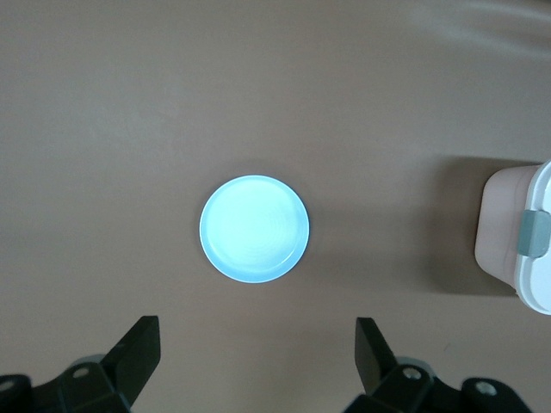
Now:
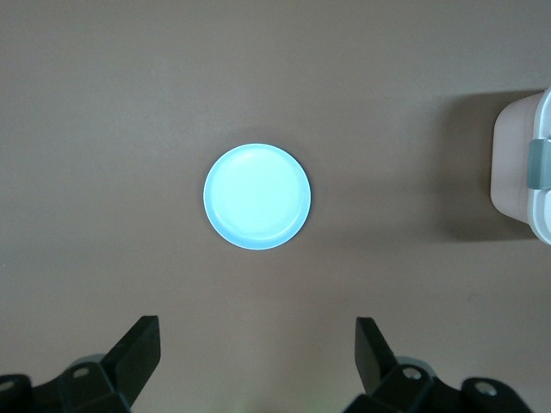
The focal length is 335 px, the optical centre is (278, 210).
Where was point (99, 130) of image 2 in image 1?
[97, 139]
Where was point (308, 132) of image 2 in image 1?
[313, 170]
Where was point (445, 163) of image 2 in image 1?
[437, 217]
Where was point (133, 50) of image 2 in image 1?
[147, 64]
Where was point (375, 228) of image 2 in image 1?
[366, 272]
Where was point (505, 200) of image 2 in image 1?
[490, 259]
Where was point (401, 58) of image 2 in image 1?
[408, 114]
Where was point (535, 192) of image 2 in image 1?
[524, 258]
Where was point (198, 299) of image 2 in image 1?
[177, 328]
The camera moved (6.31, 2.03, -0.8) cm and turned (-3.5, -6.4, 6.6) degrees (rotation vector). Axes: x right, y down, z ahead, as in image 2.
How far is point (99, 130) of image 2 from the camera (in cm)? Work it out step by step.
Same point in image 1: (97, 139)
Lens distortion: small
With the camera's turn undone = (97, 139) rotated by (3.5, 6.4, -6.6) degrees = (133, 140)
Parallax in x = 133 - 99 = 34 px
Pixels from centre = 133 - 278 = -145 px
Depth = (focal length * move right - pixels from centre * move ahead) / parallax = (335 * 6.31 - (-145) * (-0.8)) / 34 = (2113.85 - 116) / 34 = 1997.85 / 34 = 58.8 cm
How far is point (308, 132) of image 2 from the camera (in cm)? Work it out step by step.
Same point in image 1: (313, 170)
Lens distortion: small
With the camera's turn undone = (313, 170) rotated by (3.5, 6.4, -6.6) degrees = (346, 142)
Parallax in x = 346 - 308 = 38 px
Pixels from centre = 346 - 278 = 68 px
Depth = (focal length * move right - pixels from centre * move ahead) / parallax = (335 * 6.31 - 68 * (-0.8)) / 38 = (2113.85 - (-54.4)) / 38 = 2168.25 / 38 = 57.1 cm
